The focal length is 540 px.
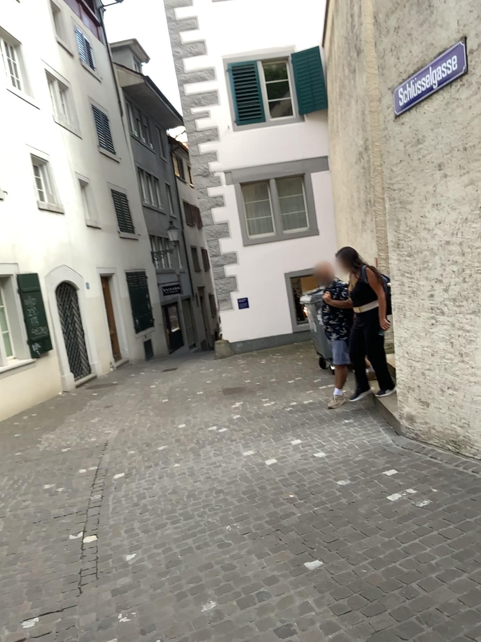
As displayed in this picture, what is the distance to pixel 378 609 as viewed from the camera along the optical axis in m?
2.22

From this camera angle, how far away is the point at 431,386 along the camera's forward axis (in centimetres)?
392

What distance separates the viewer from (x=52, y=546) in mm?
3791

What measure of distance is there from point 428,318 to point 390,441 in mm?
1117

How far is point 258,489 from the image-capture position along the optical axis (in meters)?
4.01

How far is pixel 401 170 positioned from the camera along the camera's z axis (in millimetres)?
3988

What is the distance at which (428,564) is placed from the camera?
2.46 meters

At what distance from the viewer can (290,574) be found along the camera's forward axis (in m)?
2.68

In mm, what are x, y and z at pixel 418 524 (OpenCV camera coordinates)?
(962, 1128, 2875)

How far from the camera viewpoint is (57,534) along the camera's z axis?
401cm

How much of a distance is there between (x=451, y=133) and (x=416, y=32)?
0.83m

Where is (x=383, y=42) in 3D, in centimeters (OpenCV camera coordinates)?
(110, -208, 411)

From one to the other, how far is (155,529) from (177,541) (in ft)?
1.15

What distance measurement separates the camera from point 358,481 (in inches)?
146

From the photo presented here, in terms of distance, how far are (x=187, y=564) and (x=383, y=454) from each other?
5.87 ft

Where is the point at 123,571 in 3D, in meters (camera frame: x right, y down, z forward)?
(-0.69, 1.53, 3.17)
